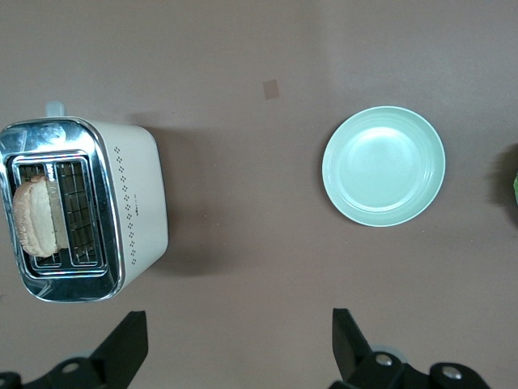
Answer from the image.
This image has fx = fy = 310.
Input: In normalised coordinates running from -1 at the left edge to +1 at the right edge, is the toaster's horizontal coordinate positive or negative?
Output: negative
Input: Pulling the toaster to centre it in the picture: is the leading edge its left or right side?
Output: right
